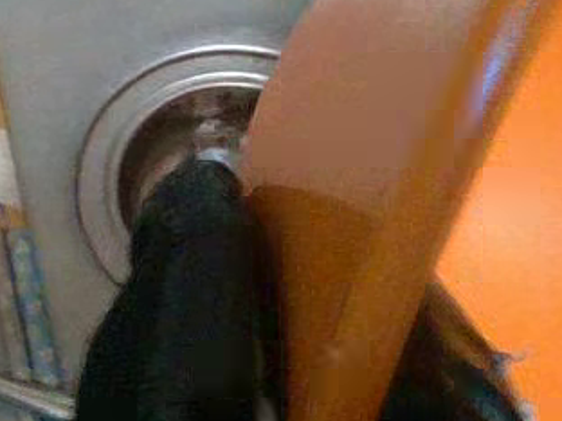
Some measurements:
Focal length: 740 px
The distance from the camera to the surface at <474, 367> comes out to 2.5 inches.
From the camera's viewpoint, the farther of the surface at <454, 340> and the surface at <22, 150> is the surface at <22, 150>.
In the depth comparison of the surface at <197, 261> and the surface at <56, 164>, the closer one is the surface at <197, 261>.
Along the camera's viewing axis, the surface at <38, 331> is 8.3 inches out.
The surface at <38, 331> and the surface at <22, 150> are 2.3 inches apart.
